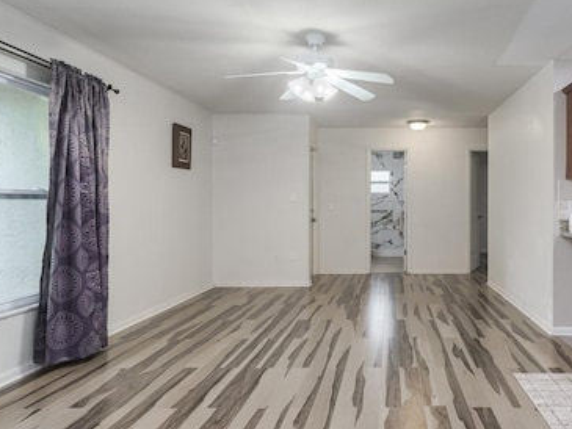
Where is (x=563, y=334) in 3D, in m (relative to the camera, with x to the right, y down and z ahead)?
(2.42, 1.04, 3.31)

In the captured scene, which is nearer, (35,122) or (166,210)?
(35,122)

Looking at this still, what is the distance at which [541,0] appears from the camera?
233 centimetres

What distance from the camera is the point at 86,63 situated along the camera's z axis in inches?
145

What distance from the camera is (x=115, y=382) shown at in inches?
113

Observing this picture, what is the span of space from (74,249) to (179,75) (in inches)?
77.6

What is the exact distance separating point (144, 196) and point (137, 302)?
1033 millimetres

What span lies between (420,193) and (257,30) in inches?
167

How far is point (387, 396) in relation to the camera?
2.37 m

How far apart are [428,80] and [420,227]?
299cm

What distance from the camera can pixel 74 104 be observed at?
3275mm

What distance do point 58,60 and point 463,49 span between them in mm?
3005

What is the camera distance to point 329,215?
6734 mm

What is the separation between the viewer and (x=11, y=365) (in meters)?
3.03

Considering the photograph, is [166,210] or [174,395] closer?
[174,395]

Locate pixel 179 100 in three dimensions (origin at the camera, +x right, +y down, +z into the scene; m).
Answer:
(-1.17, -1.31, 5.08)

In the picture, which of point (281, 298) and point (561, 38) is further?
point (281, 298)

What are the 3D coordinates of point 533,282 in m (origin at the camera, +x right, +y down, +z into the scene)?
(2.45, 0.67, 3.80)

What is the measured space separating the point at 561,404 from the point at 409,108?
3.93 metres

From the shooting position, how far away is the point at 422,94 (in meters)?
4.52

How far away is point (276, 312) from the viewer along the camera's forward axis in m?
4.47

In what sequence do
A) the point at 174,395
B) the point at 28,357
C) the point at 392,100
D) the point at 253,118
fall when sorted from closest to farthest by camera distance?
the point at 174,395 → the point at 28,357 → the point at 392,100 → the point at 253,118

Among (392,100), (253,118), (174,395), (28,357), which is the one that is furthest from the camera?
(253,118)
